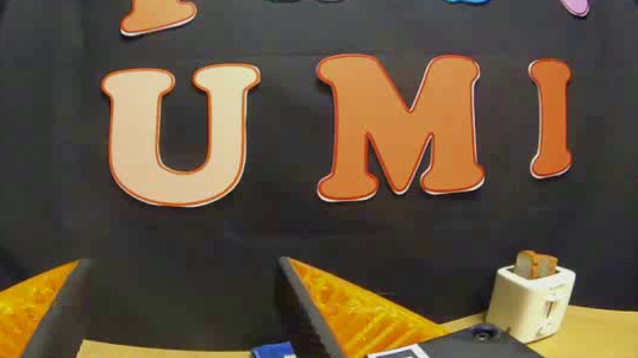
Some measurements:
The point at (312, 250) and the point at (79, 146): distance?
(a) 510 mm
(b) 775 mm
(a) 510 mm
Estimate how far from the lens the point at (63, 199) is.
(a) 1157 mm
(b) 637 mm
(b) 637 mm
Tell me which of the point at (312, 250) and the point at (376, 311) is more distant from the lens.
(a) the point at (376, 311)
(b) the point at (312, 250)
(b) the point at (312, 250)
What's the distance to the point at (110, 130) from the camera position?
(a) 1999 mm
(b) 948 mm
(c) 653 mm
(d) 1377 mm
(c) 653 mm
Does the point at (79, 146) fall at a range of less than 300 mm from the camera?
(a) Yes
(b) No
(b) No
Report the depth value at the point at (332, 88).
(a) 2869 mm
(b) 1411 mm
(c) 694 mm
(c) 694 mm
